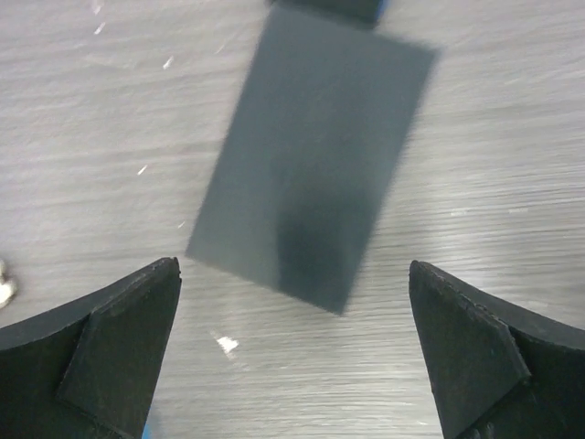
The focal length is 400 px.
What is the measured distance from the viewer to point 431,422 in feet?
0.770

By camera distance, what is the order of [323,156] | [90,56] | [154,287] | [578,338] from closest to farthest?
[578,338] < [154,287] < [323,156] < [90,56]

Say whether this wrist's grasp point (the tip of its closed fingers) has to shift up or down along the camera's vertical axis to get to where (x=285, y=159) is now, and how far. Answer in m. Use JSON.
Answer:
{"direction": "up", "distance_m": 0.053}

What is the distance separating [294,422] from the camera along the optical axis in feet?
0.808

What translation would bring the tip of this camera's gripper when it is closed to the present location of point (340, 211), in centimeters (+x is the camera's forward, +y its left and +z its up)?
(7.1, -2.7, 2.3)

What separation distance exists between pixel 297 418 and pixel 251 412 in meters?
0.029

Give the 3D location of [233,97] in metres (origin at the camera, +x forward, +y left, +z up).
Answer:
(0.256, 0.038, 0.079)

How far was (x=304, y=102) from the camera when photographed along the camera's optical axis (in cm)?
22.4

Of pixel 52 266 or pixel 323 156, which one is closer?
pixel 323 156

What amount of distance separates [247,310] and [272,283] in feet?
0.128

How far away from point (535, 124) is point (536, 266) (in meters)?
0.084

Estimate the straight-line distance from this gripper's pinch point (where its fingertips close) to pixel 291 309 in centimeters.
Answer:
10.6

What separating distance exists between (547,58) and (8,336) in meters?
0.282

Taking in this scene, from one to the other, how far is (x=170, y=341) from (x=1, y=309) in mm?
126

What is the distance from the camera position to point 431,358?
0.406 ft

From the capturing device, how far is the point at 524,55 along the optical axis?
231mm

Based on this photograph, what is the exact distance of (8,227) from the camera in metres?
0.277

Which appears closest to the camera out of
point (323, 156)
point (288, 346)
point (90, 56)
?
point (323, 156)

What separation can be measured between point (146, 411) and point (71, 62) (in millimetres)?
250

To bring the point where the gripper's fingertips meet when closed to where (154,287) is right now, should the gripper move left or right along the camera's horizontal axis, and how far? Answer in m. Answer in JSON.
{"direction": "left", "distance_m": 0.044}

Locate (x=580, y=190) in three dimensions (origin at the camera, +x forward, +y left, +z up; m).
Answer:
(0.226, -0.169, 0.017)

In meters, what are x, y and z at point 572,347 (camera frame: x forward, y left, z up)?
(0.066, -0.048, -0.022)

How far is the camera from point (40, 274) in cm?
27.3

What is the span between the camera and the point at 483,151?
234 mm

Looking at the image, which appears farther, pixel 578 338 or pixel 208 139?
pixel 208 139

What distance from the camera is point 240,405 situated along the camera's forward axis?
0.252m

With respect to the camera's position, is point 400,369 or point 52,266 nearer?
point 400,369
